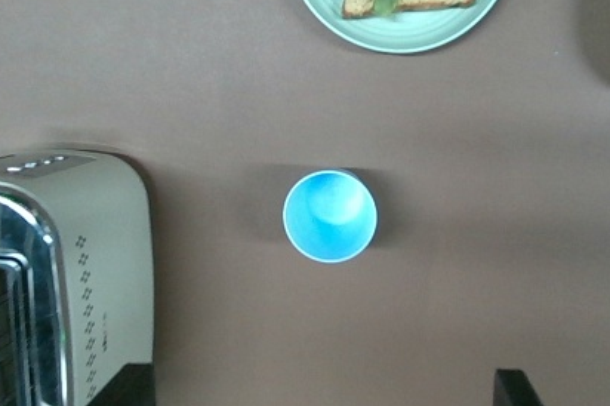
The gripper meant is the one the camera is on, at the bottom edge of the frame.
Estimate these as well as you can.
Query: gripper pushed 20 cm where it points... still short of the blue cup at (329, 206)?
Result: Yes
